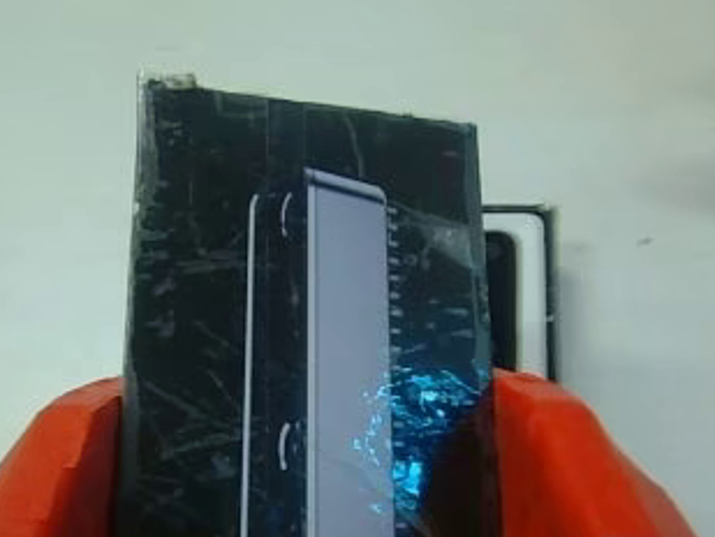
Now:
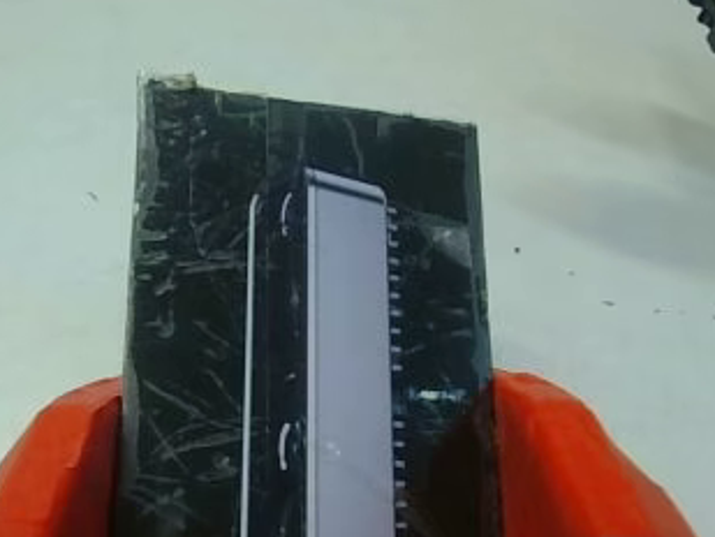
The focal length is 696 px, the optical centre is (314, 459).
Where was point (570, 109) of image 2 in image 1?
[713, 79]
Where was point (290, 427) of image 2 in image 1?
moved
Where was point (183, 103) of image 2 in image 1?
moved
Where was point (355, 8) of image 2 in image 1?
[487, 25]
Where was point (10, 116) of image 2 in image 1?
hidden
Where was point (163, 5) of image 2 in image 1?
[315, 71]
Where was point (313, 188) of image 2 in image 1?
moved
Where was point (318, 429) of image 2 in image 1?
moved
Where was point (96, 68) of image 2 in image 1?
hidden
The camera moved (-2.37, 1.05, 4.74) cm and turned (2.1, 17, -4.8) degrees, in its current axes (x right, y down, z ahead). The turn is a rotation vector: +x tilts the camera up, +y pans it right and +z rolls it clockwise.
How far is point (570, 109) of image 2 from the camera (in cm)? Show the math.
Same point in image 1: (713, 79)
Lens distortion: small
Corrected for the turn = (713, 79) rotated by (-2.1, -17, 4.8) degrees = (493, 174)
Shift in x = 493 - 570 = -77 px
Pixels from centre = 493 - 314 = 179 px
Depth = (focal length × move right - pixels from centre × move ahead) / shift = (696 × (-2.37) - 179 × 4.74) / (-77) = (-1649.52 - 848.46) / (-77) = -2497.98 / (-77) = 32.4 cm
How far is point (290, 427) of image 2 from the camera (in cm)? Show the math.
Same point in image 1: it moved, so can't triangulate
Depth ≈ 11.0 cm
